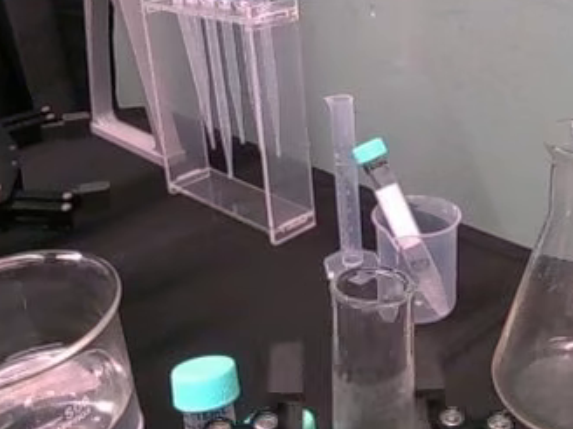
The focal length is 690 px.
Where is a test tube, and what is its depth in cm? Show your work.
Location: (203, 382)
Edges: (180, 411), (238, 396)
Span in the image = sqrt((238 - 180)**2 + (411 - 396)**2) = 60 px
Real span ~ 1.9 cm
Distance = focal length * real span / span in the image = 690 * 1.9 / 60 = 21.9 cm
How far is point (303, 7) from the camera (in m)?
1.061
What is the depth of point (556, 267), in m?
0.333
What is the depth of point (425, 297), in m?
0.435
